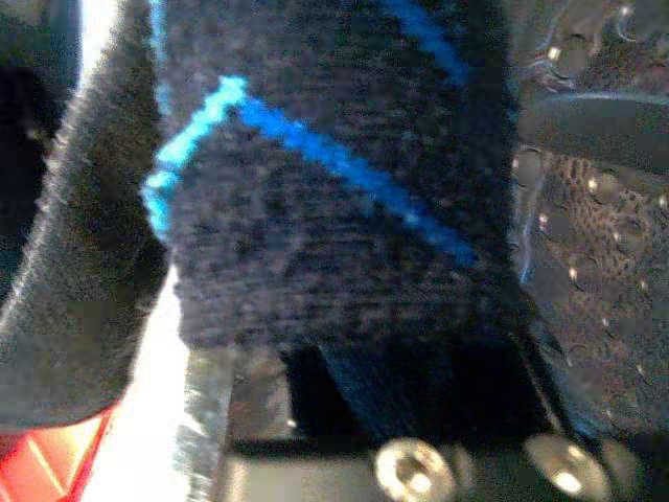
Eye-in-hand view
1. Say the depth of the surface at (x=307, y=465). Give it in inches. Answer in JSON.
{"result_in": 2.2}
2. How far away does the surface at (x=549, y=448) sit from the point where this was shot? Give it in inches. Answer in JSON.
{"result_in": 2.3}
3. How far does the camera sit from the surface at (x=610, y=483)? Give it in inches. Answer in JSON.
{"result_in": 2.0}
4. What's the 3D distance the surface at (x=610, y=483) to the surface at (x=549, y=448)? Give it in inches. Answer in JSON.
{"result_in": 0.3}
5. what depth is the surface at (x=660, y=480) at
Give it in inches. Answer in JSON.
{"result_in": 2.1}
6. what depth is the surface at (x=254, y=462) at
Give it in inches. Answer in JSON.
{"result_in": 2.2}
